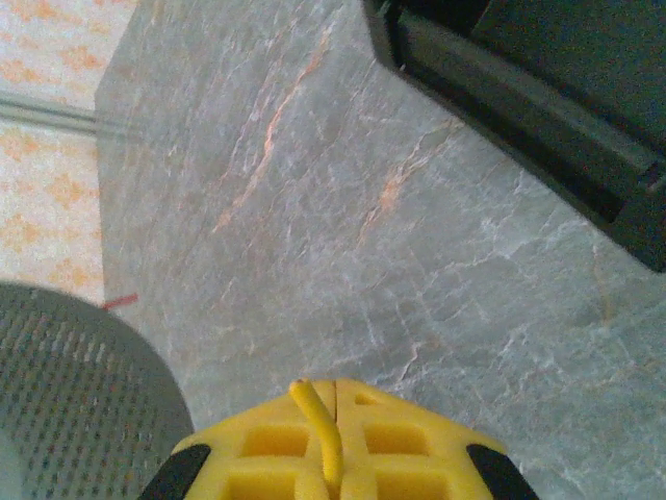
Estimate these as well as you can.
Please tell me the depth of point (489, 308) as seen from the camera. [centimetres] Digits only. 16
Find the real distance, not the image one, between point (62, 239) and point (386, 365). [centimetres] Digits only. 64
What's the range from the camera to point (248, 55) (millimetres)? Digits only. 290
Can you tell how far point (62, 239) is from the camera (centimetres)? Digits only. 64
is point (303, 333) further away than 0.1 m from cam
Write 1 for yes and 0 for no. 1
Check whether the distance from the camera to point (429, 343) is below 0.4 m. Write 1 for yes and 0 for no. 1
